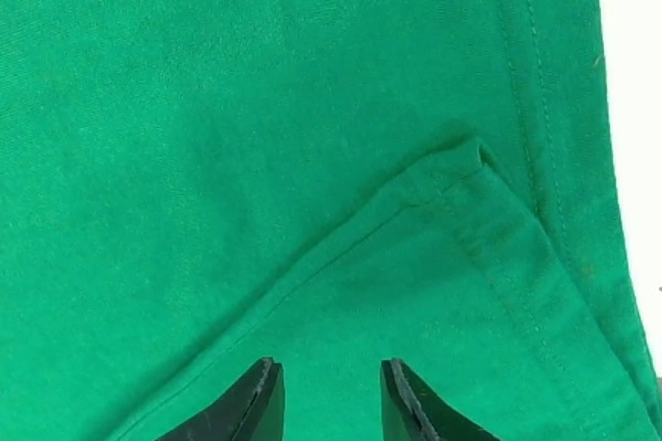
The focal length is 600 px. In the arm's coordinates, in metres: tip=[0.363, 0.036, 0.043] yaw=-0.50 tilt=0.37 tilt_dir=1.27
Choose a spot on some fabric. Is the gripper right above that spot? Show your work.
Fabric: pixel (148, 159)
Where the gripper would land: (339, 306)
Offset right in the picture ~ -0.051 m
Offset up in the picture ~ 0.043 m
Picture right, in the arm's axes = (cos(yaw), sin(yaw)) = (cos(-0.50), sin(-0.50)) = (0.878, -0.479)
Picture up, in the arm's axes = (-sin(yaw), cos(yaw)) = (0.479, 0.878)
Move = offset right * picture right + offset up * picture up = -0.051 * (0.878, -0.479) + 0.043 * (0.479, 0.878) = (-0.024, 0.062) m
New position = tip + move = (0.363, 0.036) + (-0.024, 0.062) = (0.339, 0.098) m
Length of the move = sqrt((-0.024)**2 + 0.062**2) = 0.066 m
Lined up (within 0.02 m)? 0.066 >= 0.02, so no
